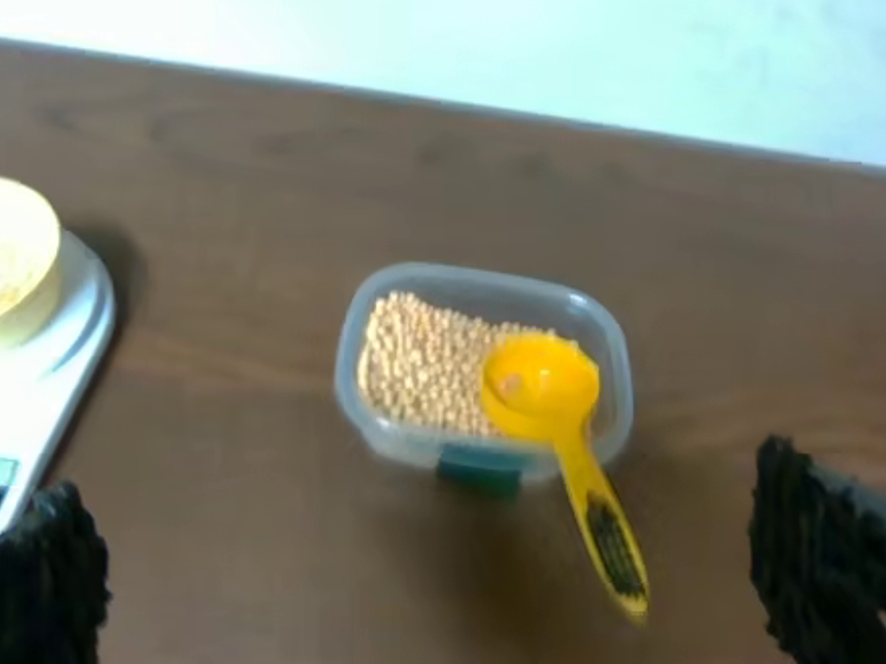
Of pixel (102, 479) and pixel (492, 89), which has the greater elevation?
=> pixel (492, 89)
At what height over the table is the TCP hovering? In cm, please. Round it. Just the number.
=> 27
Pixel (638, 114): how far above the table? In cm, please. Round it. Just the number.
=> 2
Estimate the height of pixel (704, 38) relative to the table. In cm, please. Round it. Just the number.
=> 10
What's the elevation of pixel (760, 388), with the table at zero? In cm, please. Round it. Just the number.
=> 0
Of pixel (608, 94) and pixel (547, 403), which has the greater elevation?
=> pixel (547, 403)
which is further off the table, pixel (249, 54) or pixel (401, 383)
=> pixel (401, 383)
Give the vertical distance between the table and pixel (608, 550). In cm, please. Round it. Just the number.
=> 8
